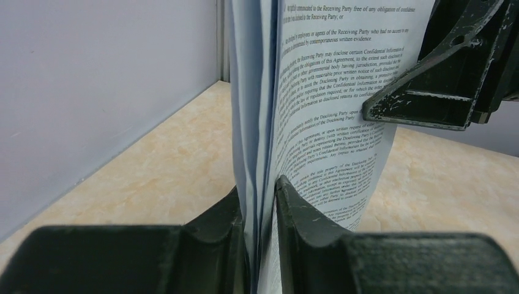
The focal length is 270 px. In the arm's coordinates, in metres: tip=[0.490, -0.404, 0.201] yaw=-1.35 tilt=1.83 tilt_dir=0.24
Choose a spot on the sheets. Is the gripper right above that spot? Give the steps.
Sheets: pixel (318, 116)
Going straight down, the gripper lands: below the picture
Gap right in the picture ≈ 0.036 m
Gap up in the picture ≈ 0.048 m
Picture right, in the arm's axes = (cos(yaw), sin(yaw)) = (cos(-1.35), sin(-1.35)) = (0.219, -0.976)
Picture up, in the arm's axes = (-sin(yaw), cos(yaw)) = (0.976, 0.219)
Move = gap right × picture right + gap up × picture up = 0.036 × (0.219, -0.976) + 0.048 × (0.976, 0.219) = (0.055, -0.025) m
Goal = tip + move = (0.490, -0.404) + (0.055, -0.025) = (0.545, -0.429) m
Distance to move = √(0.055² + (-0.025)²) = 0.060 m
Lined up (within 0.02 m)? 0.060 ≥ 0.02, so no
